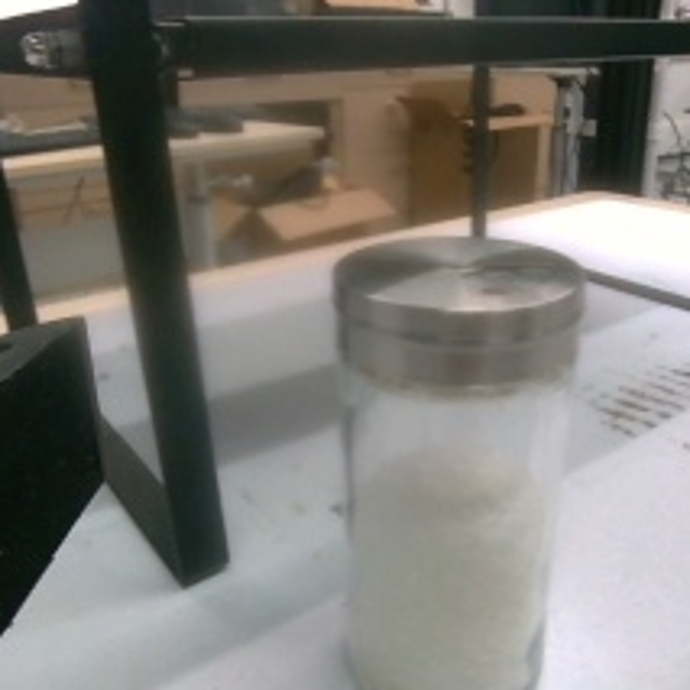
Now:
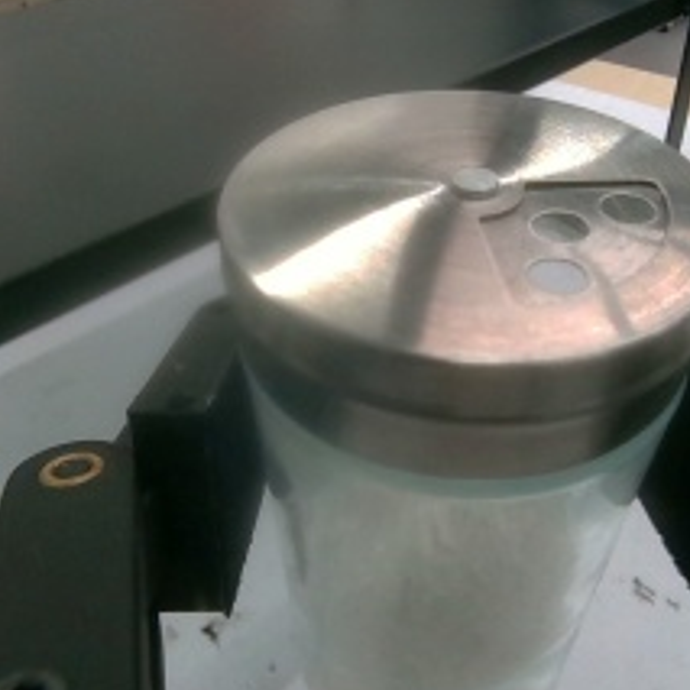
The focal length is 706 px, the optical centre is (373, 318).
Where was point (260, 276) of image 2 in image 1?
moved
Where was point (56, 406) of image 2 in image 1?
hidden
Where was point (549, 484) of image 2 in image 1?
moved
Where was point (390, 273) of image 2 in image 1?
moved
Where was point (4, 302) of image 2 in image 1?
[279, 43]
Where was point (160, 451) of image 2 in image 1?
on the gripper
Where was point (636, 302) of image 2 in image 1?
moved
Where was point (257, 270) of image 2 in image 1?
moved
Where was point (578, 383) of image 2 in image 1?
on the gripper
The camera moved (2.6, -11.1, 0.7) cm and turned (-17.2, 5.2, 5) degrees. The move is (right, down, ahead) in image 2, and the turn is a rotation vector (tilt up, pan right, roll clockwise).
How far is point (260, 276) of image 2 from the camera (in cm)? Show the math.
In image 1: it moved, so can't triangulate
Estimated depth ≈ 5.2 cm
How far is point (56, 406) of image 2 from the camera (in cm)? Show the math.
In image 1: hidden, so can't triangulate
Estimated depth ≈ 31.8 cm
